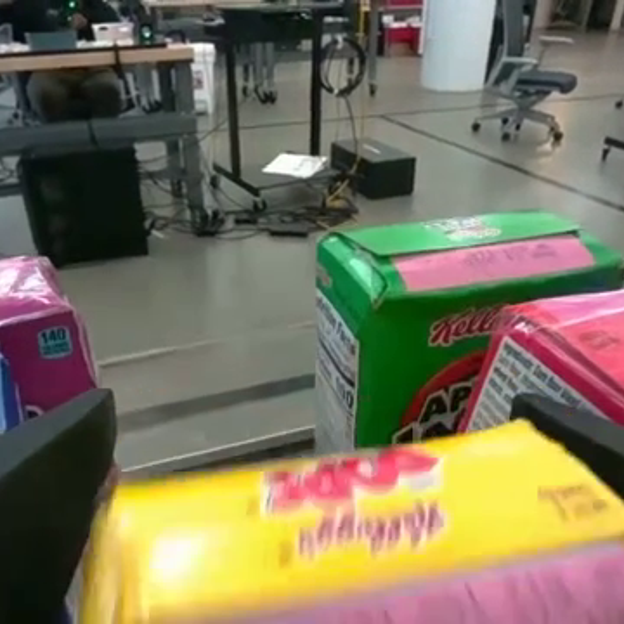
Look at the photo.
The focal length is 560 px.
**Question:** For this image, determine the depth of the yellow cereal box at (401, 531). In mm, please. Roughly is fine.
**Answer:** approx. 66 mm

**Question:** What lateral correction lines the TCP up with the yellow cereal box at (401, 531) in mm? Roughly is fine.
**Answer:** right: 6 mm

